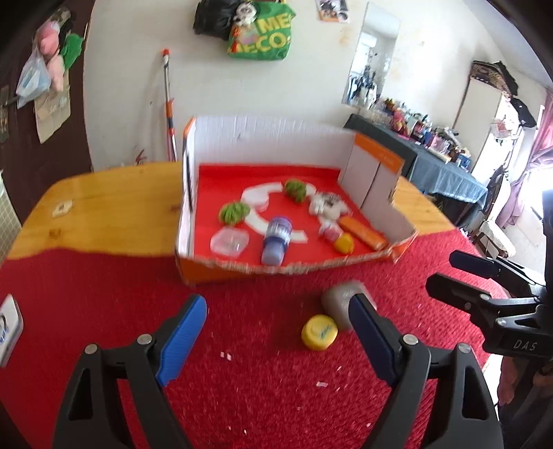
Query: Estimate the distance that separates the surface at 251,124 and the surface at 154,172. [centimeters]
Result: I'd say 20.3 cm.
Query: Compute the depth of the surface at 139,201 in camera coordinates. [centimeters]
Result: Looks like 27.1 cm.
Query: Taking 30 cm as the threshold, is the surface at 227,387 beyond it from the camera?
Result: no
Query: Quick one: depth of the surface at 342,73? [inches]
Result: Roughly 39.2 in.
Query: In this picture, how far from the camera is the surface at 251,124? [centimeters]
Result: Looks like 28.7 cm.
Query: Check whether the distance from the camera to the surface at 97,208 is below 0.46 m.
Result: yes
